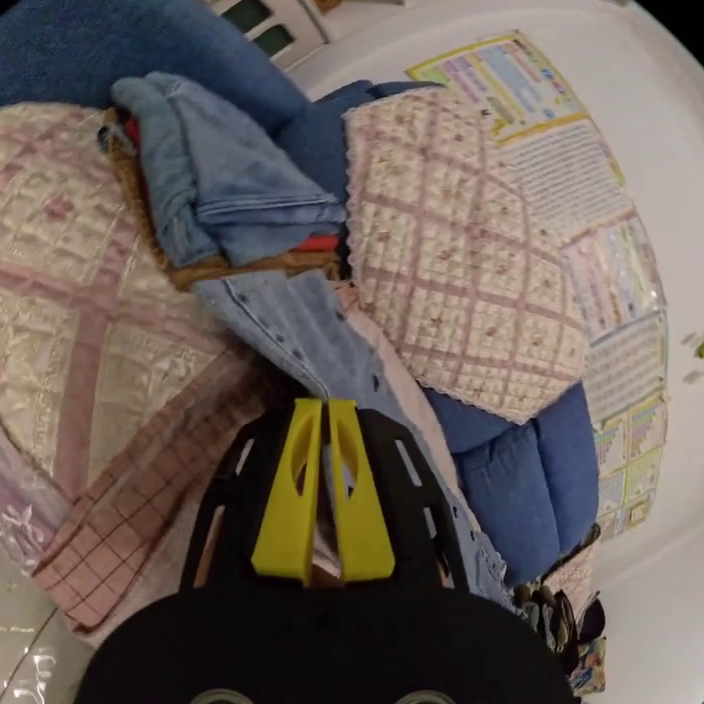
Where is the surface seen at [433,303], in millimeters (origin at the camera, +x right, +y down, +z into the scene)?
(586, -361, 1989)

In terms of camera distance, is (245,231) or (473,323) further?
(473,323)

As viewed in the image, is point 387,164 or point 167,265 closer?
point 167,265

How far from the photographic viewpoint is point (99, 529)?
323 millimetres

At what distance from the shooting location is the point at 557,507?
97.79 inches

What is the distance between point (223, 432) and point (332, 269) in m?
1.396

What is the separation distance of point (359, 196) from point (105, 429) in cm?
194.9

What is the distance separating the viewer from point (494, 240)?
195.3 cm

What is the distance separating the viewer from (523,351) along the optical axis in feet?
6.930

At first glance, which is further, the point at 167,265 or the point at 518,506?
the point at 518,506

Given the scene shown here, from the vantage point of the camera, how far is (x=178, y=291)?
775 millimetres

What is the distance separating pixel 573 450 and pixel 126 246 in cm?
380.8

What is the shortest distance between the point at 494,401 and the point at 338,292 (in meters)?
1.569

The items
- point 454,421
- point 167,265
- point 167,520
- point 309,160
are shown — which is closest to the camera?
point 167,520

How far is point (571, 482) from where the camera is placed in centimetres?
243.2

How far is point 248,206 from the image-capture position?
0.865 m

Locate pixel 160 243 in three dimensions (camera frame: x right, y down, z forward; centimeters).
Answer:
(-55.2, -34.6, 69.0)

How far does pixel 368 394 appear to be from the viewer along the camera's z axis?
1.485 m

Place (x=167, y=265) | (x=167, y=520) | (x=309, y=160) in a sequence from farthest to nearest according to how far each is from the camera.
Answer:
1. (x=309, y=160)
2. (x=167, y=265)
3. (x=167, y=520)

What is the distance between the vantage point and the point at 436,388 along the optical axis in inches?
85.66

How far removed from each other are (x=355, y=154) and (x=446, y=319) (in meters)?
1.352

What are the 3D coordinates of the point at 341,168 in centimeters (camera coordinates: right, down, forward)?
(-5.4, -130.3, 178.8)

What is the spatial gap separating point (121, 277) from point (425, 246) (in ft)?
5.964
